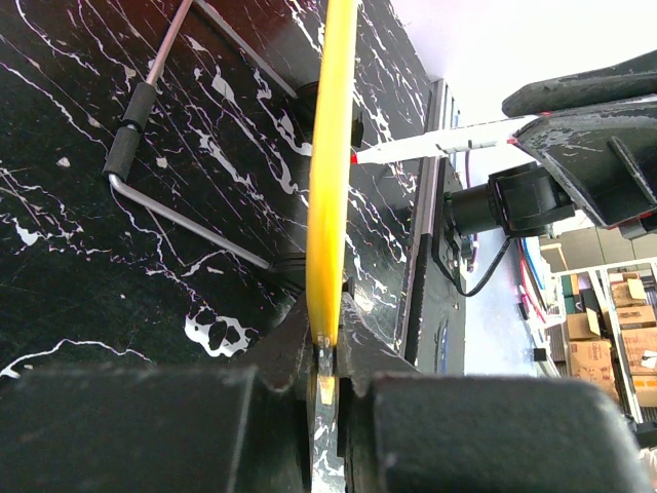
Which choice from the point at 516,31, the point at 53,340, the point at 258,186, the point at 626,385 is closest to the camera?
the point at 53,340

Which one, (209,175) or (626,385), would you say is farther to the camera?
(626,385)

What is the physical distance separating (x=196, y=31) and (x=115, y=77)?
7.7 cm

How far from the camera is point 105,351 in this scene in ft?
0.555

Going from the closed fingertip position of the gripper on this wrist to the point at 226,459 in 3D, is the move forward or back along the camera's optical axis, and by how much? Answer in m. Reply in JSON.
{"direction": "back", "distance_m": 0.115}

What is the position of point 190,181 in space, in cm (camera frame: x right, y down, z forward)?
(-7.9, -3.9, 22.5)

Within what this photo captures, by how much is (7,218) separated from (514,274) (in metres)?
0.864

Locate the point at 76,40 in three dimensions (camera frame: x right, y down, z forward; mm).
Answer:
(-120, -100, 188)

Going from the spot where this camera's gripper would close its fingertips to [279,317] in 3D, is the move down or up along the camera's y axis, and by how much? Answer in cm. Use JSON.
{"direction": "down", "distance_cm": 2.4}

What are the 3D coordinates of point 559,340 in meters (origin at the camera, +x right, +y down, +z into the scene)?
(2.081, 0.816, 3.590)

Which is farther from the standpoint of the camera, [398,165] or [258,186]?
[398,165]

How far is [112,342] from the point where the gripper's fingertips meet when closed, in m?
0.098

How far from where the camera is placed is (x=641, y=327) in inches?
127.61

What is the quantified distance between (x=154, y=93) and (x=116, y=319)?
12.2cm

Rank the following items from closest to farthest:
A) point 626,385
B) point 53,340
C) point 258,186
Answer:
point 53,340
point 258,186
point 626,385

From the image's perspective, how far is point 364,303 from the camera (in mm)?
348

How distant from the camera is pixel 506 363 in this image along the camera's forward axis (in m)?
0.661

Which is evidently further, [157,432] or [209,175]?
[209,175]

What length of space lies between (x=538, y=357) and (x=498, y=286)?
24.8 cm

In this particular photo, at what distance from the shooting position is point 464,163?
0.711 meters

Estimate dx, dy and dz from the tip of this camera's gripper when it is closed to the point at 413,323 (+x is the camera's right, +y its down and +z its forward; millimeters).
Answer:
(89, 57, 272)

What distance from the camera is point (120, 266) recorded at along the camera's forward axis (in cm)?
18.3

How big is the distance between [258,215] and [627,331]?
3.998 m

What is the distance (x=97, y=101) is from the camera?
0.190 metres

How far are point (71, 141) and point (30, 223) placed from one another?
43mm

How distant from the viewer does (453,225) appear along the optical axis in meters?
0.544

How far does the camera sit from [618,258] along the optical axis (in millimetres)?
3394
